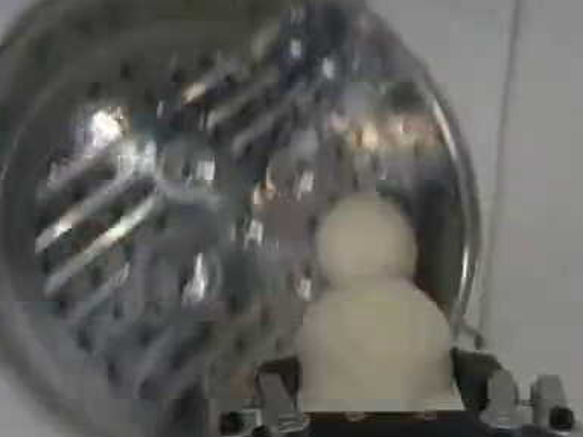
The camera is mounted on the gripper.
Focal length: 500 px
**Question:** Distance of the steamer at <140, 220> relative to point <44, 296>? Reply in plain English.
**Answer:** Approximately 0.069 m.

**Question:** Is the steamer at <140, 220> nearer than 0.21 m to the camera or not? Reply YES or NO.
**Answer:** NO.

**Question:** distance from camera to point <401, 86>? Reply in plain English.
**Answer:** Roughly 0.345 m from the viewpoint.

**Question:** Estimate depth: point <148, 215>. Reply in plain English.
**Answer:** Its depth is about 0.331 m.

